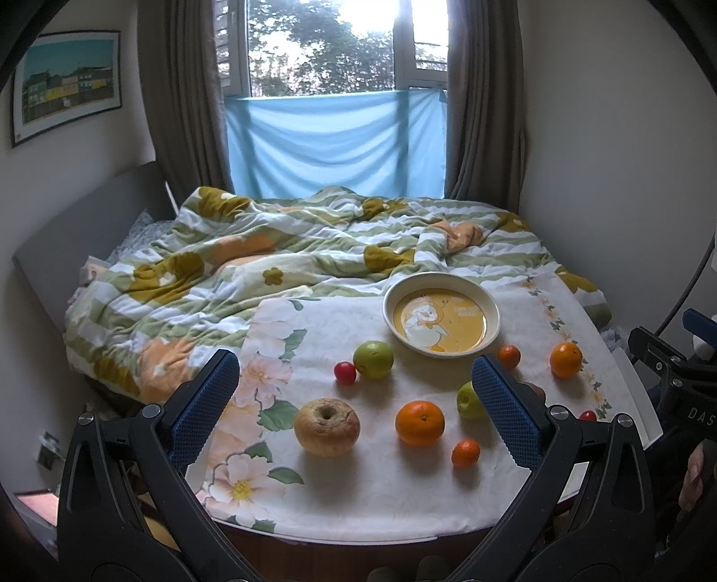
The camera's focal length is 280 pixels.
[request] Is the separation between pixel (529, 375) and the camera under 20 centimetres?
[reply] nope
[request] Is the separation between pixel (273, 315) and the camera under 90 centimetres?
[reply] yep
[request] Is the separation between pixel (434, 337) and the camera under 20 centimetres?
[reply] nope
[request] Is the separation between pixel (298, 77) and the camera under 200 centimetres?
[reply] yep
